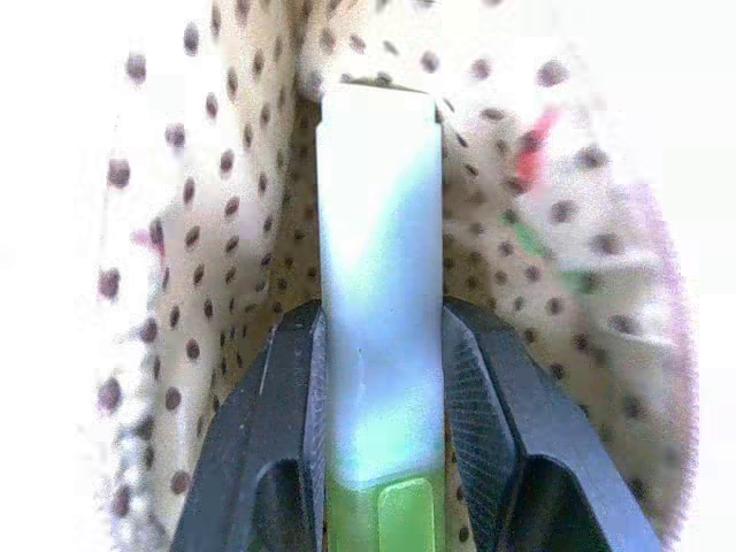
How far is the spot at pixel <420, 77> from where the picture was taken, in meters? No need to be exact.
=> 0.08m
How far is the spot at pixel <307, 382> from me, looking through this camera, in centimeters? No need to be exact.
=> 7cm
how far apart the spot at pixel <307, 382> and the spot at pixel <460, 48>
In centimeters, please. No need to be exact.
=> 6cm
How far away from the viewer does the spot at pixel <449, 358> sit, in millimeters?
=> 86mm
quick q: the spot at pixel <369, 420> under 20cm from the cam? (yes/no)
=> Yes
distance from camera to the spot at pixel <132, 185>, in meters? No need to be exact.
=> 0.06m
